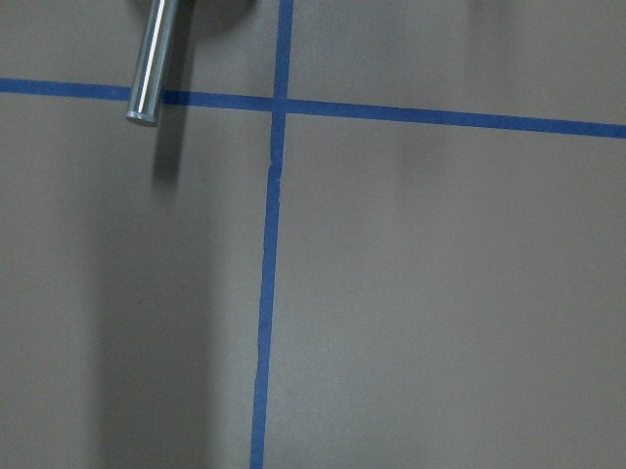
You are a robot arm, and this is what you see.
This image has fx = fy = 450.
distance camera the spot at (479, 135)
(A) 215mm (B) 137mm (C) 338mm (D) 530mm
(C) 338mm

Work out how far the spot at (171, 90) is from the camera's viewpoint.
(A) 326mm (B) 159mm (C) 669mm
(A) 326mm

the depth at the spot at (425, 293)?
(A) 1567mm (B) 343mm (C) 3349mm (D) 733mm
(B) 343mm

In this picture, how far from the camera is the spot at (597, 342)?
(A) 584mm (B) 211mm (C) 351mm
(C) 351mm

Looking at this photo, what's the depth of the spot at (179, 260)?
(A) 733mm (B) 333mm
(B) 333mm

Could you estimate how far the spot at (277, 382) is from the camera?
(A) 210mm (B) 342mm (C) 129mm (D) 79mm
(B) 342mm

